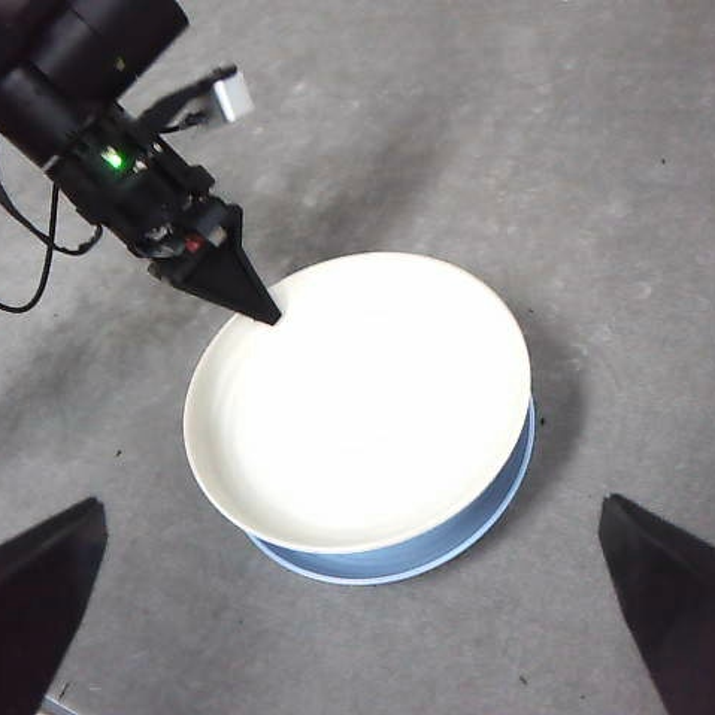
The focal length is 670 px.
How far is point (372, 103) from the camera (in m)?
0.653
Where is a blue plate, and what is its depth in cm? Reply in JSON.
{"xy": [491, 514], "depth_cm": 36.0}
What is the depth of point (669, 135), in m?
0.522
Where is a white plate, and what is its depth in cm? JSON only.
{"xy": [363, 396], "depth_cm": 41.4}
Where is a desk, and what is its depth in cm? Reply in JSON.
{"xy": [669, 224], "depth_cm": 47.4}
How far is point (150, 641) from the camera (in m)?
0.405
